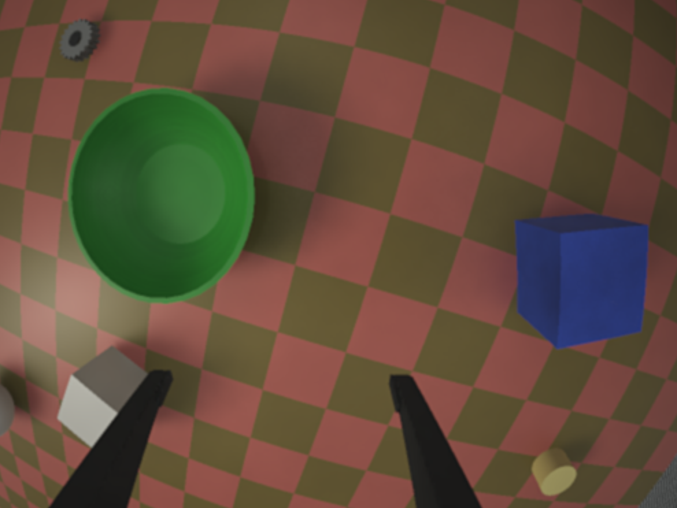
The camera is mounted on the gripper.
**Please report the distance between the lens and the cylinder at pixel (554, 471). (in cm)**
20.8

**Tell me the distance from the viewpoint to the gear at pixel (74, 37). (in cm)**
18.8

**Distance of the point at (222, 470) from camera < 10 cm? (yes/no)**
No.

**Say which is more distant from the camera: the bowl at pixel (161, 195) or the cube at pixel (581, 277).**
bowl

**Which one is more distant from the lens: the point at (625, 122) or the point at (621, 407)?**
point at (621, 407)

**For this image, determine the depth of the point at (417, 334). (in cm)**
21.8

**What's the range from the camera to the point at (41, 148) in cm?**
20.8

